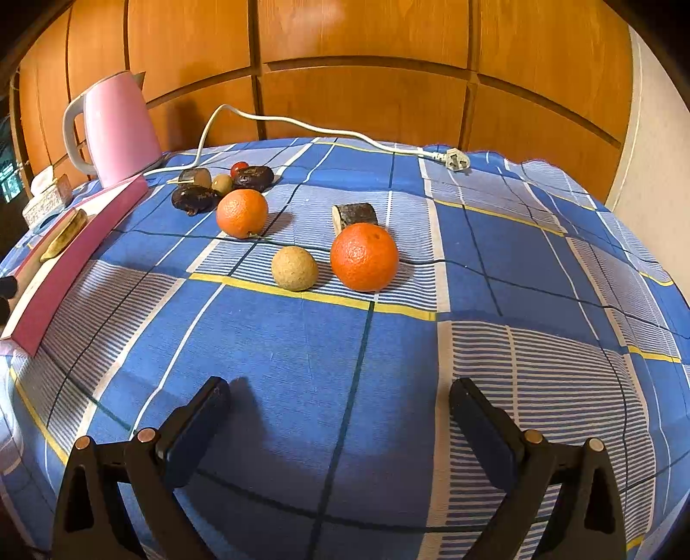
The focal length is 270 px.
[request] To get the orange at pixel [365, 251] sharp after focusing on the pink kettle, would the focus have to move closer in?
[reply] Yes
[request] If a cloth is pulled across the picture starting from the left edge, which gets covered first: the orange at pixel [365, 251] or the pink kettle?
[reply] The pink kettle
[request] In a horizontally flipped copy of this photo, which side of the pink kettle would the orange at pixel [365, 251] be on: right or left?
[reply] Left
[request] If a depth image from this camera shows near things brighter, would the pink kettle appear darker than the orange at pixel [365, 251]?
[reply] Yes
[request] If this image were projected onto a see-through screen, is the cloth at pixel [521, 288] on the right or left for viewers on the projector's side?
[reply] Right
